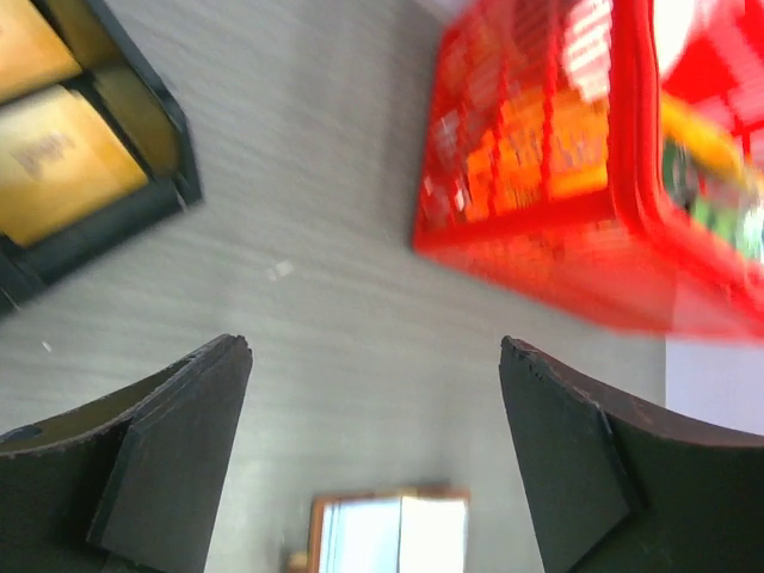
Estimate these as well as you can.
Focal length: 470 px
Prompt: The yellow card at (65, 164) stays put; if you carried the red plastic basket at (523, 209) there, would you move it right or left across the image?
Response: Left.

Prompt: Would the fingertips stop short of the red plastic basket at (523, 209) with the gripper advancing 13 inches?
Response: No.

